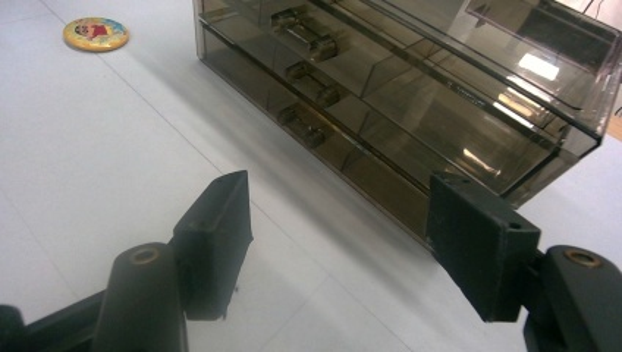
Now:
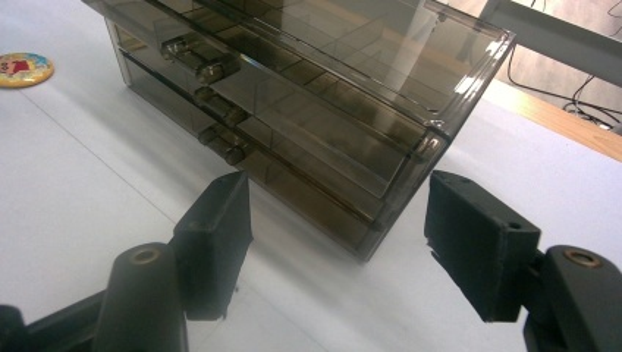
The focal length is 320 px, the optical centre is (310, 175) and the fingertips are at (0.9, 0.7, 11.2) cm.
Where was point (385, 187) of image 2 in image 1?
[509, 184]
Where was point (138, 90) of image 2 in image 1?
[210, 63]
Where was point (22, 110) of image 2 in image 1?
[100, 74]
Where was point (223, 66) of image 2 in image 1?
[337, 43]
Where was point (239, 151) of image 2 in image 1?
[320, 135]
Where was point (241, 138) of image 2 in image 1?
[328, 121]
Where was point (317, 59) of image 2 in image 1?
[444, 41]
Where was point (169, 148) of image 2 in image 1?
[242, 125]
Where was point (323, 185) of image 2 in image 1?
[413, 178]
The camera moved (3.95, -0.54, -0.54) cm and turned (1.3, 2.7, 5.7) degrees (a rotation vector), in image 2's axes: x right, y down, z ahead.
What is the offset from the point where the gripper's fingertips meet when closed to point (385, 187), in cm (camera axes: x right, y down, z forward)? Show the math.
Match in image 1: (509, 184)
Lens distortion: small
With the camera's turn undone = (509, 184) rotated by (-1.3, -2.7, -5.7) degrees = (489, 172)
Shift in x = 489 - 385 = 104 px
Pixels from centre = 489 - 310 = 179 px
Depth = (focal length * move right - pixels from centre * move ahead) / shift = (320 * 3.95 - 179 * (-0.54)) / 104 = (1264 - (-96.66)) / 104 = 1360.66 / 104 = 13.1 cm
Right of the camera = (x - centre x) * depth / focal length = (385 - 310) * 13.1 / 320 = 3.1 cm
Down from the camera = (y - centre y) * depth / focal length = (187 - 175) * 13.1 / 320 = 0.5 cm
From the fingertips = (right, down, depth) - fingertips = (3.1, 0.5, 13.1) - (0.9, 0.7, 11.2) = (2.2, -0.2, 1.9) cm
Between the fingers? no
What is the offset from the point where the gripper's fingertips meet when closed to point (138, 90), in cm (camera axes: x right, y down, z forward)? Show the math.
Match in image 1: (210, 63)
Lens distortion: small
With the camera's turn undone = (210, 63) rotated by (-1.3, -2.7, -5.7) degrees = (184, 81)
Shift in x = 184 - 138 = 46 px
Pixels from centre = 184 - 310 = -126 px
Depth = (focal length * move right - pixels from centre * move ahead) / shift = (320 * 3.95 - (-126) * (-0.54)) / 46 = (1264 - 68.04) / 46 = 1195.96 / 46 = 26.0 cm
Right of the camera = (x - centre x) * depth / focal length = (138 - 310) * 26.0 / 320 = -14.0 cm
Down from the camera = (y - centre y) * depth / focal length = (90 - 175) * 26.0 / 320 = -6.9 cm
From the fingertips = (right, down, depth) - fingertips = (-14.0, -6.9, 26.0) - (0.9, 0.7, 11.2) = (-14.9, -7.6, 14.8) cm
Between the fingers? no
